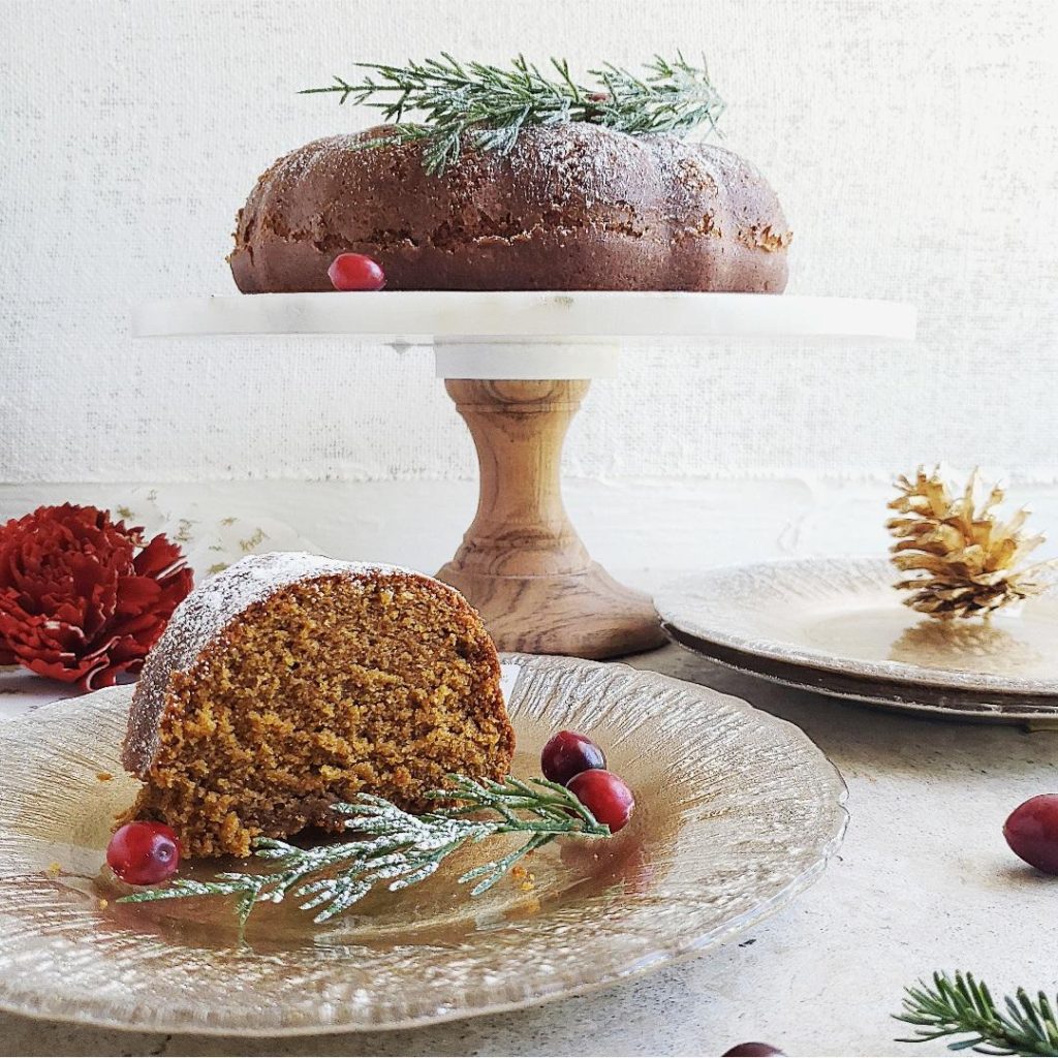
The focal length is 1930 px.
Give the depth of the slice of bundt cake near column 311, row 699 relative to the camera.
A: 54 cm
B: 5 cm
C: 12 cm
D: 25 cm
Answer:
A
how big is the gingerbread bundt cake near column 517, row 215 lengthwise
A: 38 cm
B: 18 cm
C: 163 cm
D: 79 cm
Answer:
B
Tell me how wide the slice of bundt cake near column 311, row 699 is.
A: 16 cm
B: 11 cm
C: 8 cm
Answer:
C
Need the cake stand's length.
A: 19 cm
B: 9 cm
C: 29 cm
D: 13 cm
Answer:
C
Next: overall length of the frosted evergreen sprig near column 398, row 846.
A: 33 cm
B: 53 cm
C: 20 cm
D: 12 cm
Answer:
D
